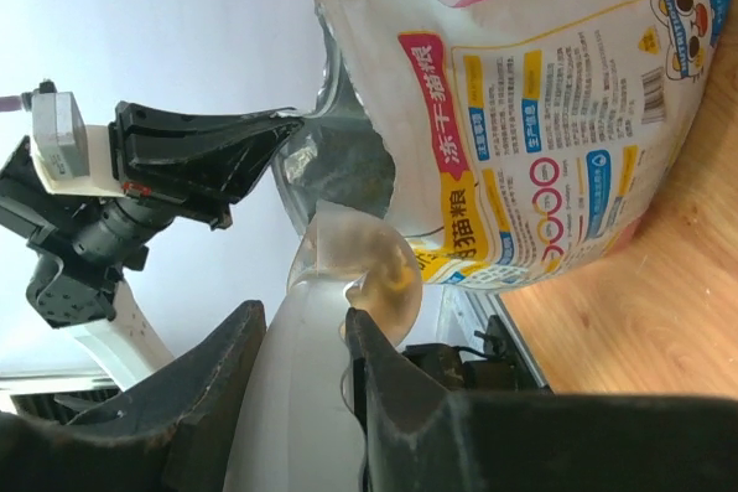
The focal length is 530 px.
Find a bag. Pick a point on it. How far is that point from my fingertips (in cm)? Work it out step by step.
Where the fingertips would meet: pixel (305, 313), depth ≈ 14.9 cm
Bag: pixel (526, 89), depth ≈ 30.8 cm
Forward = object depth - fingertip depth = 30.8 - 14.9 = 15.9 cm
Right of the fingertips ≈ 12.3 cm
Down from the fingertips ≈ -11.0 cm
Distance = √(forward² + right² + down²) = √(15.9² + 12.3² + (-11.0)²) = 22.9 cm
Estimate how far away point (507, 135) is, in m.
0.32
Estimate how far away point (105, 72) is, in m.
0.72
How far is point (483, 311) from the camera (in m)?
0.80
